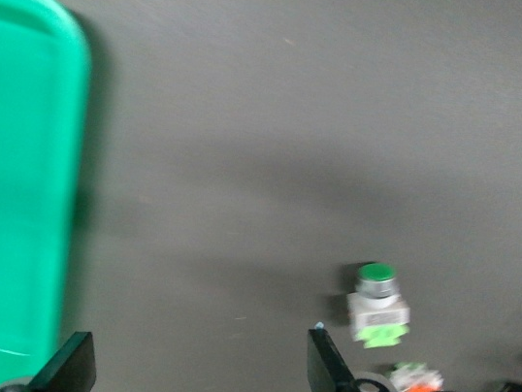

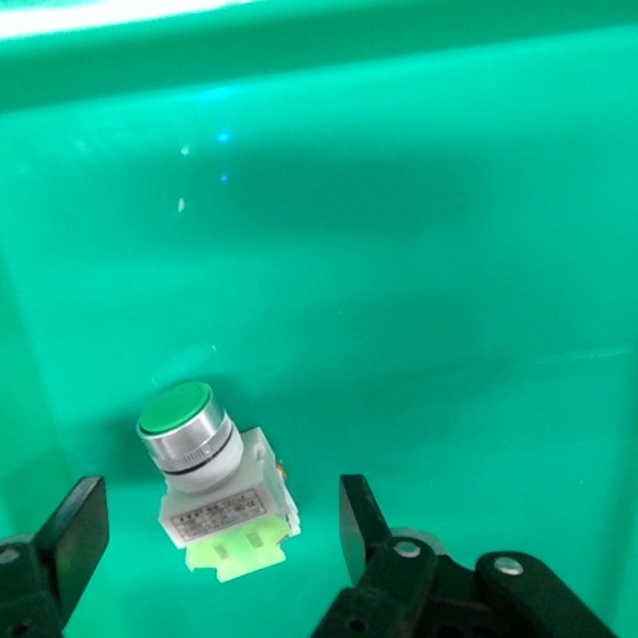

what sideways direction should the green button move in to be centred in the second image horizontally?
right
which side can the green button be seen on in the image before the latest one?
right
